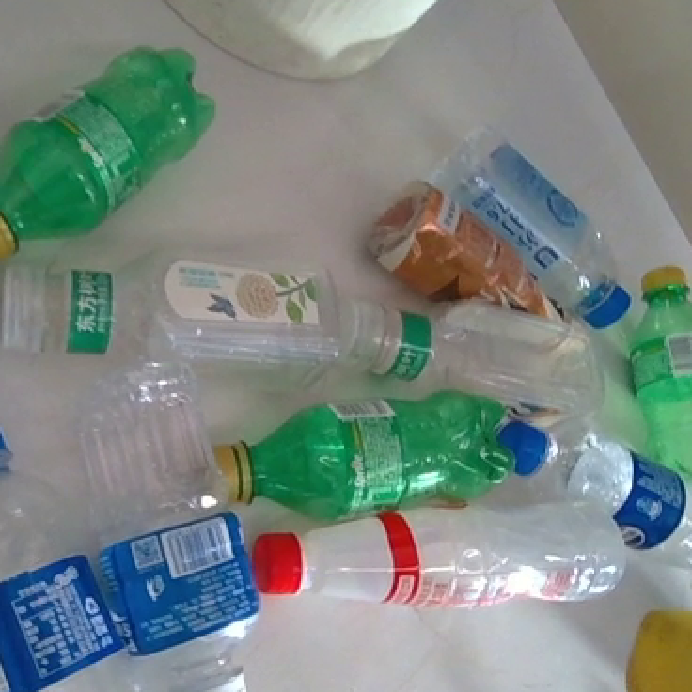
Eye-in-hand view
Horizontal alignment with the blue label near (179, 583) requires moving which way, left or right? left
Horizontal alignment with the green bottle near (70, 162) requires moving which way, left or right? left
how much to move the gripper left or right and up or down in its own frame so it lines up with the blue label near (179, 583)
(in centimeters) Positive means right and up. [-2.9, -13.3]
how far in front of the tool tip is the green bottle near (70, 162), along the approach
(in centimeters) 28.4
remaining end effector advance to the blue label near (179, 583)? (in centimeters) 16.4
